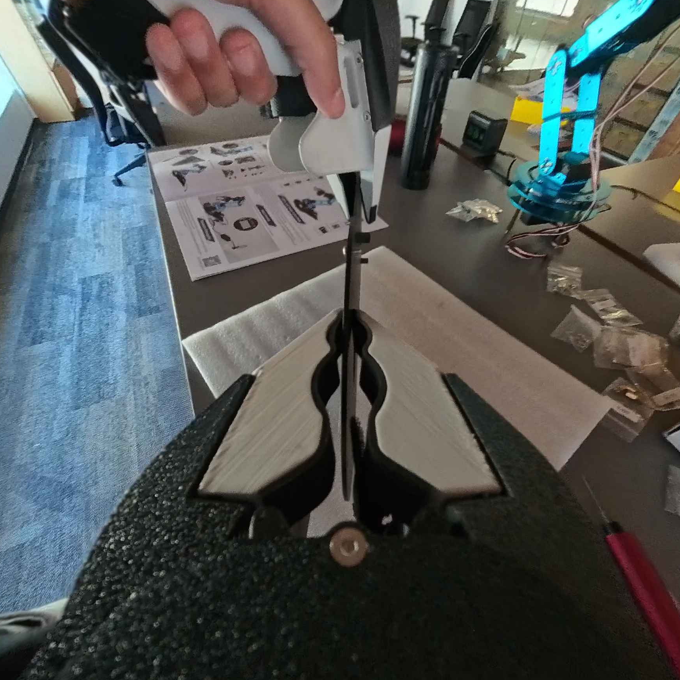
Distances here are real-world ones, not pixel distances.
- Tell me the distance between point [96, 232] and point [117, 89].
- 150 centimeters.
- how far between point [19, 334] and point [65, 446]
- 83 centimeters.
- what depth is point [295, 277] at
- 40 centimeters.
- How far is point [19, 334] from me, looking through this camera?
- 176 centimeters.
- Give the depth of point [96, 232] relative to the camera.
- 237 centimeters.
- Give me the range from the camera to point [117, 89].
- 121 centimeters.
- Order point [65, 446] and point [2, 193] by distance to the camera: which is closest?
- Point [65, 446].
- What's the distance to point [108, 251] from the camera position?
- 223 centimeters.
